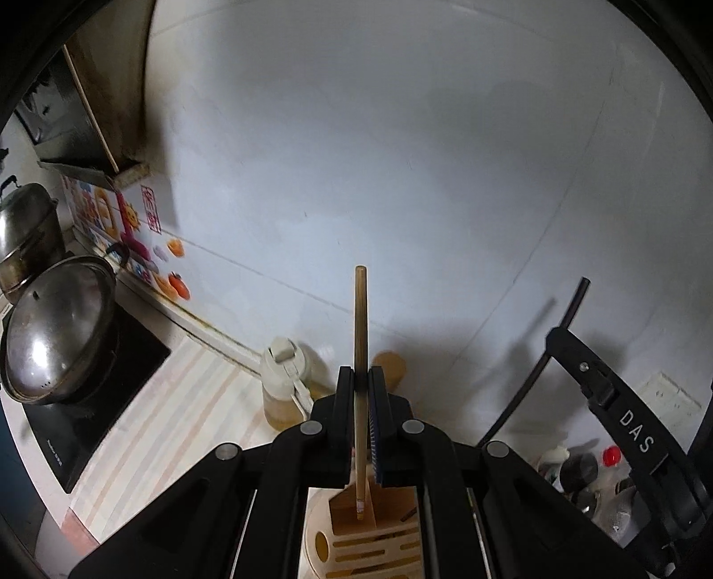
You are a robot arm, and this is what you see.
Q1. Give a pixel on the bench, and its distance along the optical axis in centimeters.
A1. (147, 427), 31.6 centimetres

Q2. Depth estimate for point (170, 458), please.
A2. About 29.8 centimetres.

Q3. Pick the farther one: the light wooden chopstick or point (555, 317).
A3. Point (555, 317).

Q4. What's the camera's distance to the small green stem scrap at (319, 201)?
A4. Not in frame.

Q5. please estimate depth for point (579, 357)
A5. About 11.0 centimetres.

